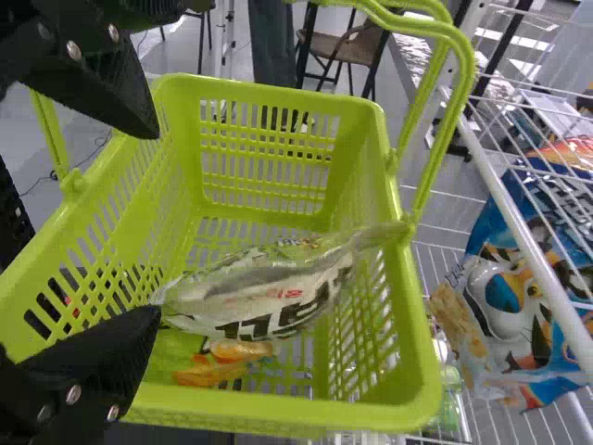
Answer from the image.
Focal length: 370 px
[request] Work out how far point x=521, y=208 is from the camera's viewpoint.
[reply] 45.0 centimetres
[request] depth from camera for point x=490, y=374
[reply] 43.7 centimetres
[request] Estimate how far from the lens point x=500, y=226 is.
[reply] 46.9 centimetres
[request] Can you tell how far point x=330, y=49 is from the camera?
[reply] 202.4 centimetres
